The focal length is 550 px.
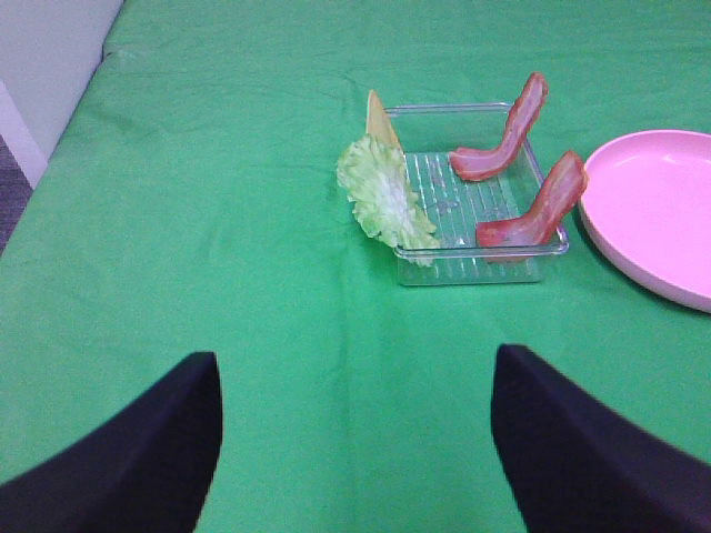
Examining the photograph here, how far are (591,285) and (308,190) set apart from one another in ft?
0.869

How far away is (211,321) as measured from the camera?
0.428 m

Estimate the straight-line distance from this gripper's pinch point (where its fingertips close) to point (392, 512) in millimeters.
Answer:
253

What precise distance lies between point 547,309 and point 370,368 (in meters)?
0.150

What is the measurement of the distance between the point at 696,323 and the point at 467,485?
0.227 meters

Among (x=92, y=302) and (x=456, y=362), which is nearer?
(x=456, y=362)

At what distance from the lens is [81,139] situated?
58.1 centimetres

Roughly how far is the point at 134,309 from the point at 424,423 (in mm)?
241

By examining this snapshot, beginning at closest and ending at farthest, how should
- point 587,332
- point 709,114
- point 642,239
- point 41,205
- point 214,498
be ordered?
point 214,498
point 587,332
point 642,239
point 41,205
point 709,114

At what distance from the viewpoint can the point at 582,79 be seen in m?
0.658

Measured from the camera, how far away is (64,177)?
542 mm

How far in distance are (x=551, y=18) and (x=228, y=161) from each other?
19.83 inches

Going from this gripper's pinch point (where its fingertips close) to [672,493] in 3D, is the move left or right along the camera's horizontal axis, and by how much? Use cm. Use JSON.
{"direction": "right", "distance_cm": 3.8}

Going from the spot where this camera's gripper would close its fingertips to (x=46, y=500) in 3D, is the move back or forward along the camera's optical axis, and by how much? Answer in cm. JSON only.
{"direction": "back", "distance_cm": 5.4}

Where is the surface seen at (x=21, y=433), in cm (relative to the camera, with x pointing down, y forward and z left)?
(12.8, 36.9, 22.1)

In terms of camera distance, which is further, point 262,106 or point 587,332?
point 262,106

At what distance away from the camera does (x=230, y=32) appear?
0.735 metres

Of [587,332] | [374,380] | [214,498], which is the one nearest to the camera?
[214,498]

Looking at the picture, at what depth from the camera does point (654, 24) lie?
2.458ft

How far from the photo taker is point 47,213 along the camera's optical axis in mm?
508

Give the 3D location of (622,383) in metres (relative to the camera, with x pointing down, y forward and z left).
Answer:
(0.100, 0.392, -0.191)

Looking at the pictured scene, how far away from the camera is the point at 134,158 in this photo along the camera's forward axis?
1.841 ft

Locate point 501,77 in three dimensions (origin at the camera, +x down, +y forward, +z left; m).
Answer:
(-0.199, 0.664, -0.179)

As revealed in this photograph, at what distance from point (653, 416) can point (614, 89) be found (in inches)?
16.27

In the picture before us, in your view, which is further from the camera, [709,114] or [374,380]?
[709,114]

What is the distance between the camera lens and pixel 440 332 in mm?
420

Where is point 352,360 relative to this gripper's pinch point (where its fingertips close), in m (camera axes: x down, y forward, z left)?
(0.056, 0.284, 0.000)
